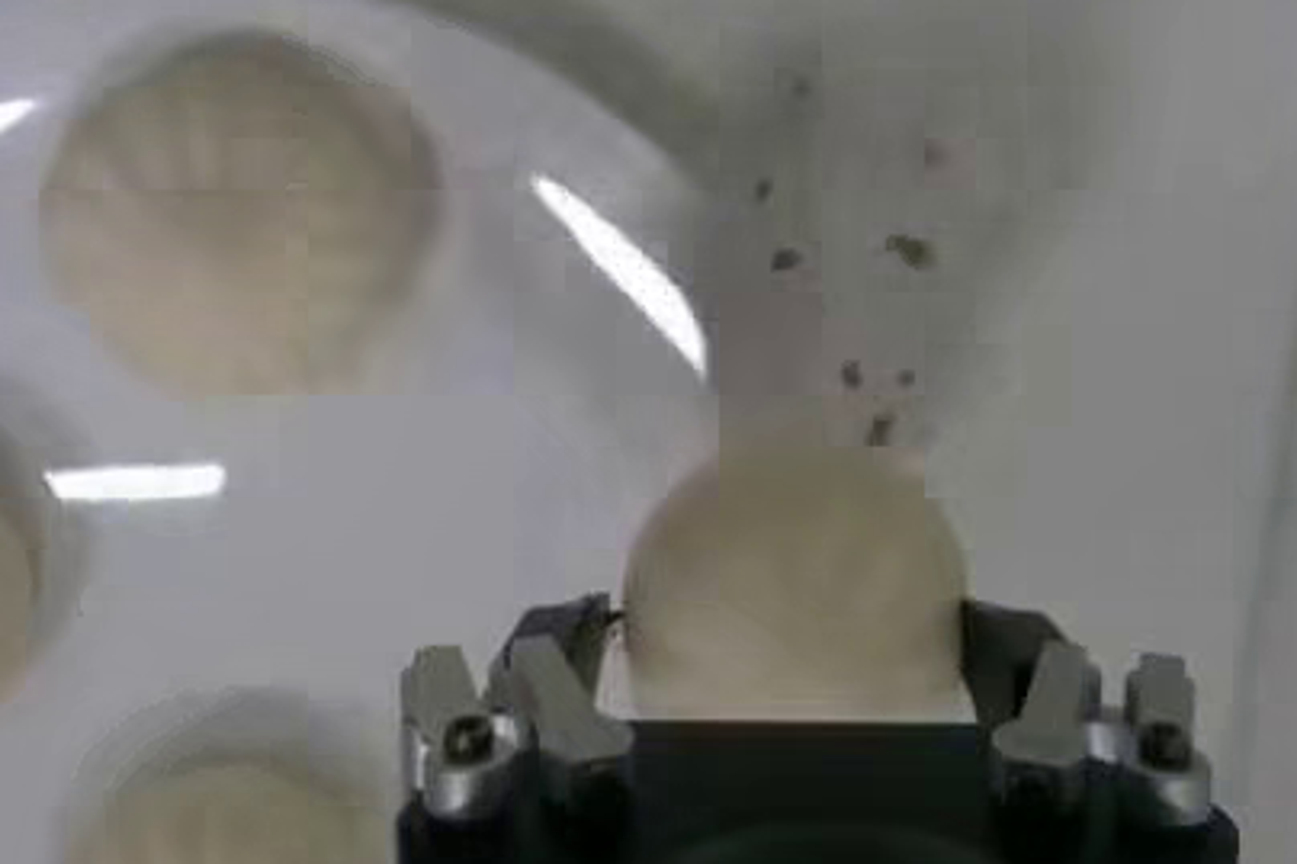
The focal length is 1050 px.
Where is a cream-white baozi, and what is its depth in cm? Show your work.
Position in the image: (794, 589)
Opposite edges: (624, 581), (964, 581)
Span in pixels = 964 - 624 = 340 px
Physical span ≈ 7.3 cm
Depth = focal length * physical span / span in pixels = 1050 * 7.3 / 340 = 22.5 cm
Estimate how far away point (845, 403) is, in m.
0.347
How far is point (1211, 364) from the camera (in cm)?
35.7
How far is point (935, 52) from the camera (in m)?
0.346
